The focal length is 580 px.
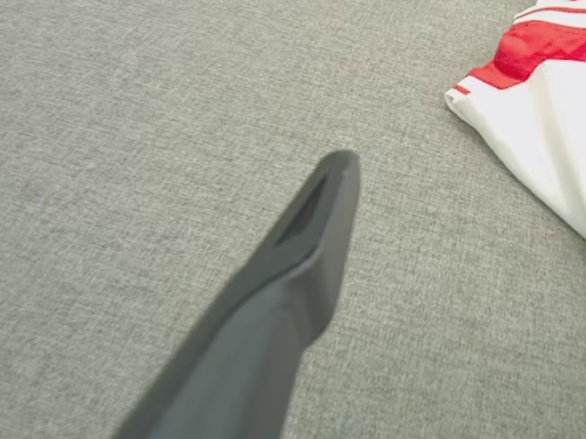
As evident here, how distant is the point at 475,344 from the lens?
0.174 m

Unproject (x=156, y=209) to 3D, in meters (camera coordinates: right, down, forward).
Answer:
(-0.044, -0.004, 0.211)

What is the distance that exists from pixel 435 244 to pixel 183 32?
156 millimetres

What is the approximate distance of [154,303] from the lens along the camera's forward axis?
191 millimetres

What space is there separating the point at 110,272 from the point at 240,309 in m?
0.129

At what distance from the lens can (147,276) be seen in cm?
19.6

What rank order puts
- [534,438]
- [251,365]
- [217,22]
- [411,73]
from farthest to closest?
[217,22], [411,73], [534,438], [251,365]

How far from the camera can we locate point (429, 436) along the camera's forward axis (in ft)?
0.532

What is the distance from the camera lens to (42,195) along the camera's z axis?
0.710ft

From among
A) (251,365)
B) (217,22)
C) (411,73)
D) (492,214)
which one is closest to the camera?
(251,365)

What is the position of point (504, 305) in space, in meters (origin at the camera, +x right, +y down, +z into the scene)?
(0.068, 0.029, 0.180)

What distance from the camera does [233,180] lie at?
0.216m

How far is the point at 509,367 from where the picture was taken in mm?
169

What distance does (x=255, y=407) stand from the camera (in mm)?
73

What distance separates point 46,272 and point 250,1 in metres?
0.160

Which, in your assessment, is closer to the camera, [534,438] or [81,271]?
[534,438]

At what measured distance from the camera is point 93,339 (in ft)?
0.611

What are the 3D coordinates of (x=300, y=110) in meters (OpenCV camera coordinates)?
(0.003, -0.044, 0.237)

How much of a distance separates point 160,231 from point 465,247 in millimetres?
101

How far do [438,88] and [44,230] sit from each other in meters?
0.156

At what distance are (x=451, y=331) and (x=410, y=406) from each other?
0.026 metres

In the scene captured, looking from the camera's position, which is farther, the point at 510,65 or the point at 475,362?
the point at 510,65

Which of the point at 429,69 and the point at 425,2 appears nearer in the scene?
the point at 429,69
